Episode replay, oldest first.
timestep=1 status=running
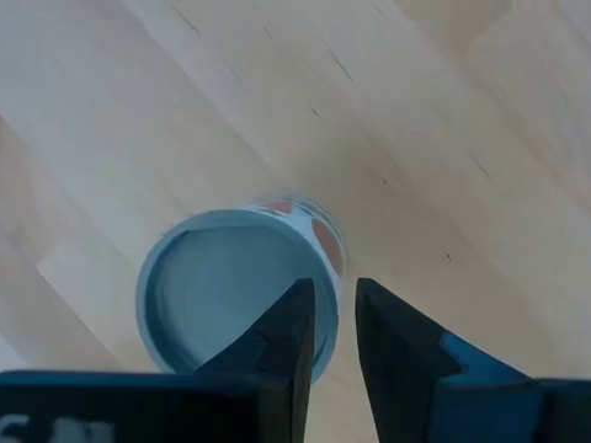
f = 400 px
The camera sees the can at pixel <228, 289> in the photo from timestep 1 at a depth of 12.7 cm.
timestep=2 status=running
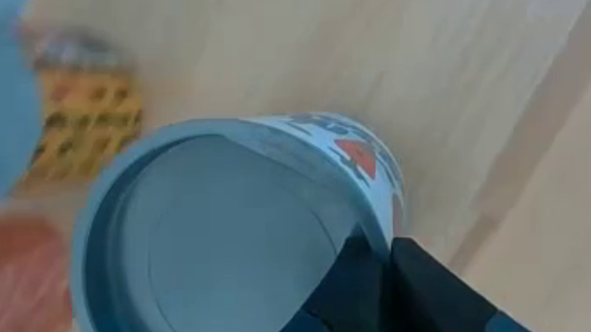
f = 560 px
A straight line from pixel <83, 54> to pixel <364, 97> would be 10.2 cm long.
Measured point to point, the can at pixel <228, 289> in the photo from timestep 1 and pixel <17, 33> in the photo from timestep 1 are 20.1 cm apart.
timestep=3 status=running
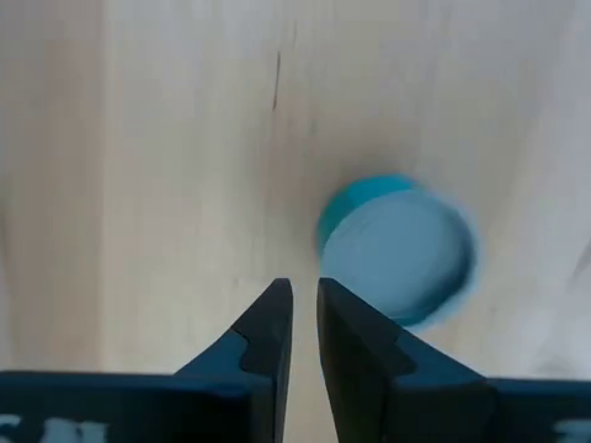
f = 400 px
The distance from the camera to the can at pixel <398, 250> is 17.6 cm.
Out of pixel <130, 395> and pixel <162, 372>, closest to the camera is pixel <130, 395>.
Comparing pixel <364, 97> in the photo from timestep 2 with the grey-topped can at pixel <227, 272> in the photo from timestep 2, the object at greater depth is pixel <364, 97> in the photo from timestep 2.
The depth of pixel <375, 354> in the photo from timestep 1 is 8.4 cm.
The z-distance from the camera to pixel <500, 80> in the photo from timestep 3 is 17.5 cm.
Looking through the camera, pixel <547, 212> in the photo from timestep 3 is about 19.5 cm away.
